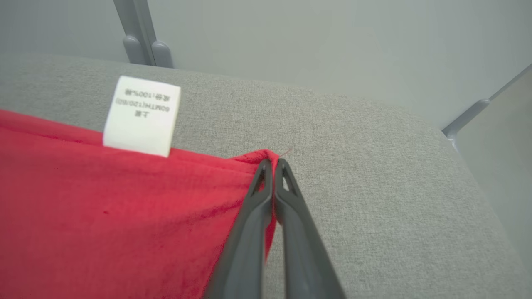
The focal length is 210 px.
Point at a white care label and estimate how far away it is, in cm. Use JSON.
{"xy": [142, 116], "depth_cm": 9.9}
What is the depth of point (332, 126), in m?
0.228
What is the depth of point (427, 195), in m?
0.196
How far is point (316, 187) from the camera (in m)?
0.173
